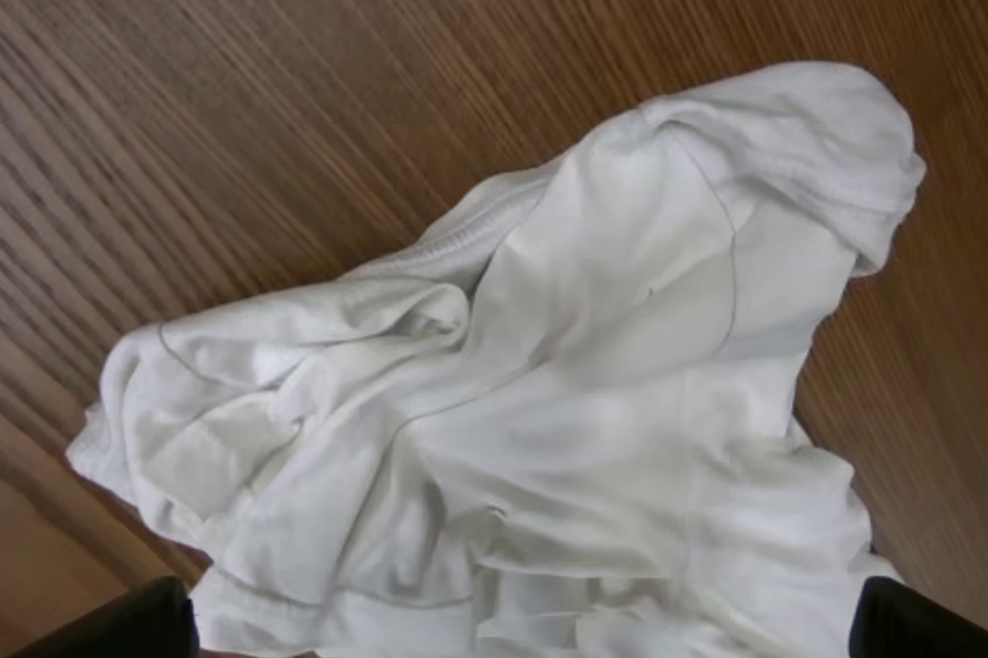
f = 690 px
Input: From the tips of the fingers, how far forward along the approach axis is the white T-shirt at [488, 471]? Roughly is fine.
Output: 5 inches forward.
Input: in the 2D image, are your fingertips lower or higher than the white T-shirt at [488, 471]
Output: In the 2D image, the fingertips appear lower than the white T-shirt at [488, 471].
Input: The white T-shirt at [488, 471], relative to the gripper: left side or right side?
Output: My answer: left.
